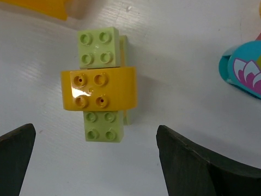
- Is the teal-blue brick near column 248, row 74 on the gripper's right or left side?
= right
- What's the distance from the claw tips to the yellow curved brick near column 98, row 88? (in mm)
= 33
- Given the gripper's current pointing direction, how far ahead of the fingertips is the teal-blue brick near column 248, row 74? (in mm)
= 45
